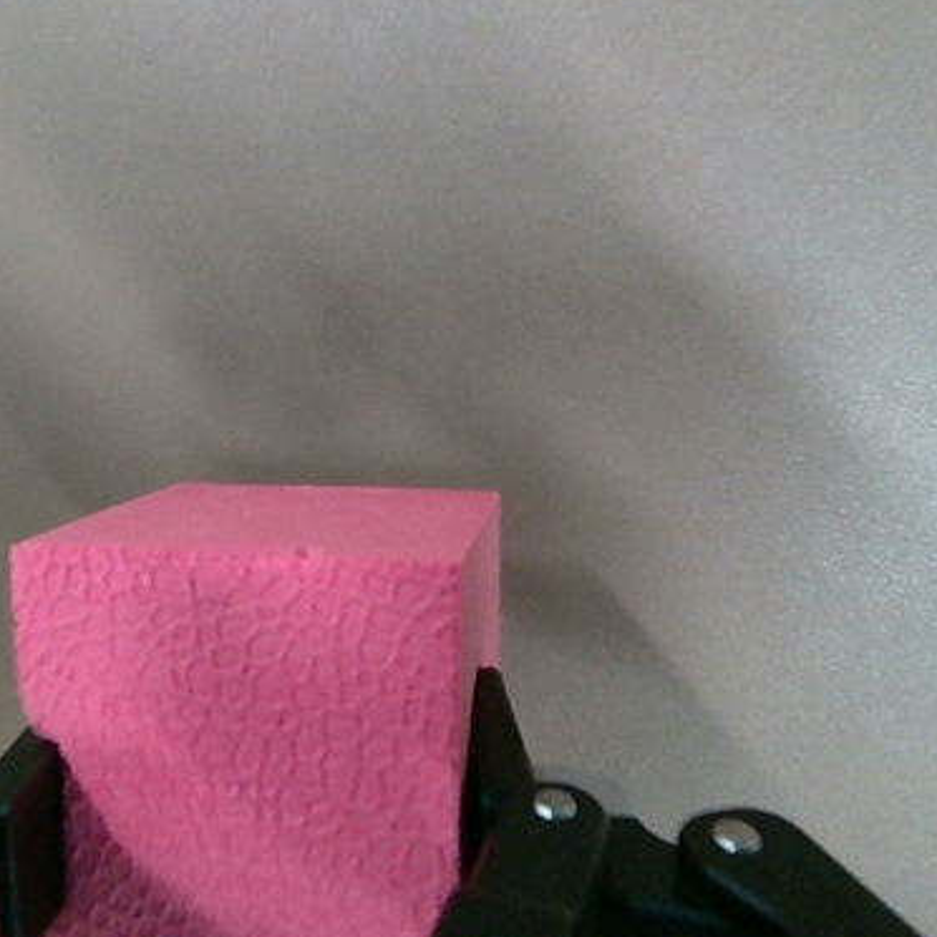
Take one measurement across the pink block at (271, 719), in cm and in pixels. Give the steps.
Actual size ≈ 5.9 cm
Edge pixels: (28, 719), (467, 719)
Size in the image = 467 − 28 = 439 px
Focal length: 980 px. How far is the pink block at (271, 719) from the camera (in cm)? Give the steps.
Distance = focal length × actual size / size in the image = 980 × 5.9 / 439 = 13.2 cm
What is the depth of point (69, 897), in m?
0.129
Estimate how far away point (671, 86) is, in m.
0.192
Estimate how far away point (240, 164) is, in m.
0.223
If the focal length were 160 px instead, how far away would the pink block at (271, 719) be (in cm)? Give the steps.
Distance = focal length × actual size / size in the image = 160 × 5.9 / 439 = 2.2 cm
